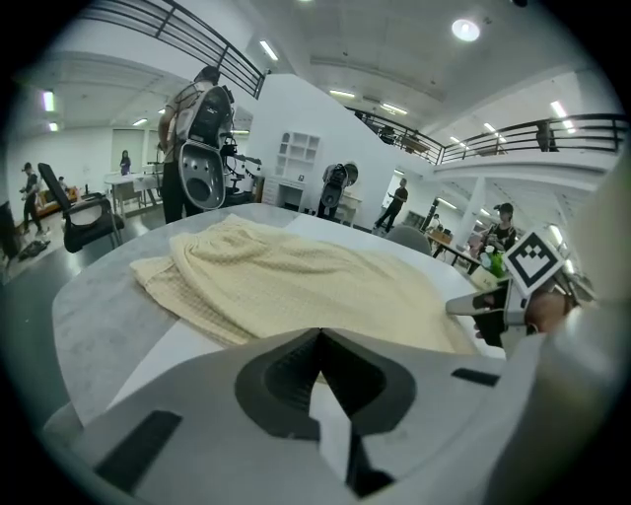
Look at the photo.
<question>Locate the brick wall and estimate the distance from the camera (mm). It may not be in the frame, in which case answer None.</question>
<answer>None</answer>
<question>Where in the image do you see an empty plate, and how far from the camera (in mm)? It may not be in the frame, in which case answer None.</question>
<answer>None</answer>
<question>At which pixel can you see the cloth, and how far away, in mm? It may not be in the frame, in which case answer None.</question>
<answer>[297, 287], 192 millimeters</answer>
